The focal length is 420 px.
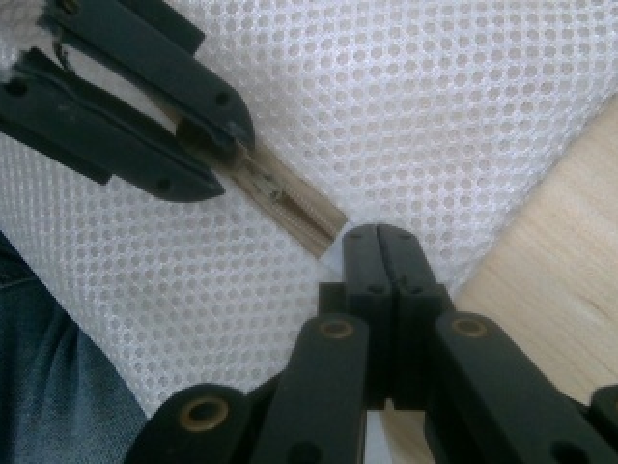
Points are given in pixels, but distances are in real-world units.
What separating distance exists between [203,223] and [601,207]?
101 mm

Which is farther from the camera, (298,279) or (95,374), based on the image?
(95,374)

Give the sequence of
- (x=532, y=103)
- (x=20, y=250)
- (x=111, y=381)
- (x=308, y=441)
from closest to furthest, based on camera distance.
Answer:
(x=308, y=441) → (x=532, y=103) → (x=20, y=250) → (x=111, y=381)

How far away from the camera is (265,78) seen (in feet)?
0.370

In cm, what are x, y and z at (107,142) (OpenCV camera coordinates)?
(-3.6, -1.6, 7.7)

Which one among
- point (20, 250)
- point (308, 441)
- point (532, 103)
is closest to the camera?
point (308, 441)

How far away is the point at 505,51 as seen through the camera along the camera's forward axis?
98 mm

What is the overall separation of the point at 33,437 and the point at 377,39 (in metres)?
0.205

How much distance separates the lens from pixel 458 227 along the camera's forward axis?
102 mm

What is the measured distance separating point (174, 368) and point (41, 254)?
50 mm

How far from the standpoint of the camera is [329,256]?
0.106m

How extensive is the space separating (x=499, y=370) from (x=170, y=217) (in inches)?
3.47

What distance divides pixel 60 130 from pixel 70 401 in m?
0.157

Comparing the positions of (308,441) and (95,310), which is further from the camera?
(95,310)

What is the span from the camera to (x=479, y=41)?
10.0 cm

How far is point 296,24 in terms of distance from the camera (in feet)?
0.366

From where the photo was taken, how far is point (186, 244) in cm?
11.3

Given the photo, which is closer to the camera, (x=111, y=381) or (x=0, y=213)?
(x=0, y=213)

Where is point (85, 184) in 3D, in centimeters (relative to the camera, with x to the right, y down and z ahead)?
(-6.0, -1.3, 11.6)

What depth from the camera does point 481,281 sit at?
0.350 feet

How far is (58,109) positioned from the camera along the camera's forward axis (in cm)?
7.1

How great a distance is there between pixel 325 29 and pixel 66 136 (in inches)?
2.71

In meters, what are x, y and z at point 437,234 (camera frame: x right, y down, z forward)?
(0.032, 0.001, 0.103)
